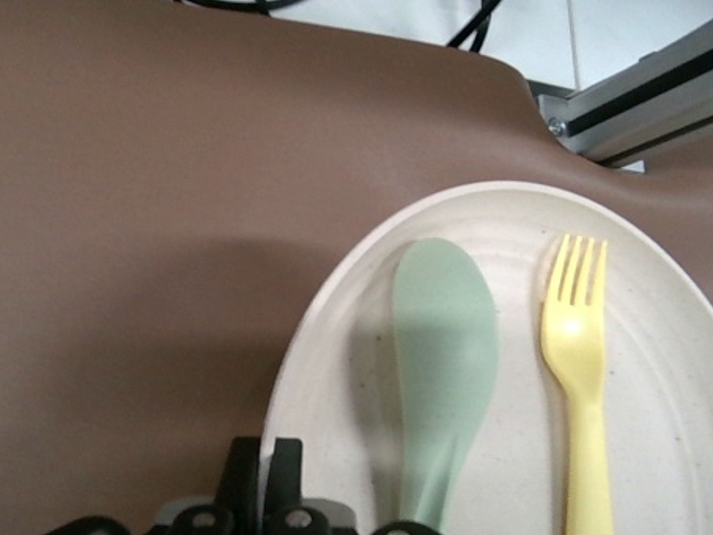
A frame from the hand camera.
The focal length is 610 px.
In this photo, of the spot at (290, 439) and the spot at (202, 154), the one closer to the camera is the spot at (290, 439).
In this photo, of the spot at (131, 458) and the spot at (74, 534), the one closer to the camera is the spot at (74, 534).
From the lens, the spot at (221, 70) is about 29cm away.
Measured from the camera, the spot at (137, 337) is 25cm away.
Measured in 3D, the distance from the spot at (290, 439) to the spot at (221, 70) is 20cm.
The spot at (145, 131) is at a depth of 27cm.
